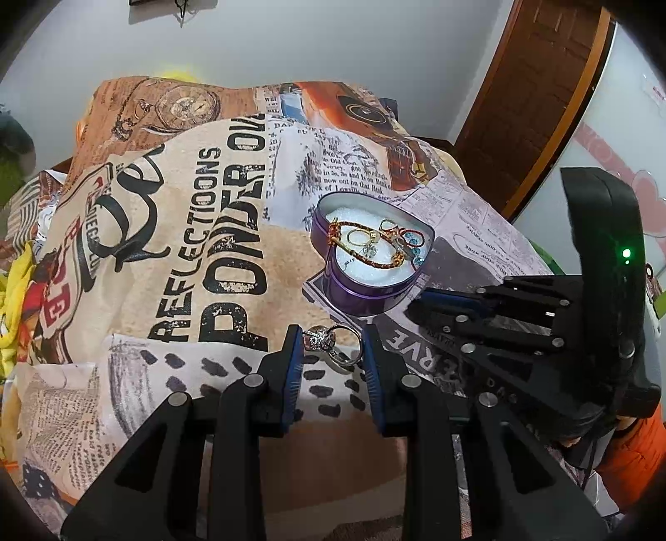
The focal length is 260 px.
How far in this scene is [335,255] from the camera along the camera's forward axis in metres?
0.166

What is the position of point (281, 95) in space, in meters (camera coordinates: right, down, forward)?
(-0.136, -0.443, 0.540)

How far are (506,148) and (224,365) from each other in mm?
2058

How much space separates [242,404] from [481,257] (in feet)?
0.829

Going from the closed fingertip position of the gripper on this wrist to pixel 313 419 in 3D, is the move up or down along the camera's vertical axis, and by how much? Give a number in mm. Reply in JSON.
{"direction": "down", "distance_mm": 36}

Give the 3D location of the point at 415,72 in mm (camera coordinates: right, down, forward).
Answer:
(532, -1280, 1247)

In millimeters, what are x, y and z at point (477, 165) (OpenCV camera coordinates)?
(1147, -827, 1699)

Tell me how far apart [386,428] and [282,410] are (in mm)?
33

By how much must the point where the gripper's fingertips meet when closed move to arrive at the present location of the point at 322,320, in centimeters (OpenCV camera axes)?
(-0.7, -0.1, 3.5)

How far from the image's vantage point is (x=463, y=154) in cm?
179.5

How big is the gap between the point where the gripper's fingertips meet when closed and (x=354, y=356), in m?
0.030

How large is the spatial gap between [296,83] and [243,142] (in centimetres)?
53.4

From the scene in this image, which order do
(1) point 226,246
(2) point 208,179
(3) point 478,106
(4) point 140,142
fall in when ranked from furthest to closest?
(3) point 478,106, (4) point 140,142, (2) point 208,179, (1) point 226,246

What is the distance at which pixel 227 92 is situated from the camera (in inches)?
20.98

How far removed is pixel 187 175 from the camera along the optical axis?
203 millimetres

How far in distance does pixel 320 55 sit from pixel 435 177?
1.188 meters

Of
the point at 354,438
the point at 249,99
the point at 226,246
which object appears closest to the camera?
the point at 354,438

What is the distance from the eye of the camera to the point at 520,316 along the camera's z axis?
138 millimetres

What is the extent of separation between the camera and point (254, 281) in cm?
15.2

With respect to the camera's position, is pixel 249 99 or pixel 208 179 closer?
pixel 208 179

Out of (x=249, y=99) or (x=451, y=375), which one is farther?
(x=249, y=99)

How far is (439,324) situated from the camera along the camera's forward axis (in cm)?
14.9

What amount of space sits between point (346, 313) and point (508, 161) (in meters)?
1.948

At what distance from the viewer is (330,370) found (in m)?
0.133

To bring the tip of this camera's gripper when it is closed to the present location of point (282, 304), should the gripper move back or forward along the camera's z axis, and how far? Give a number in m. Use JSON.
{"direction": "forward", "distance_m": 0.030}

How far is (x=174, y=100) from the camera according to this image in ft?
1.078

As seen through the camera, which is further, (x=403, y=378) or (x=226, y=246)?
(x=226, y=246)
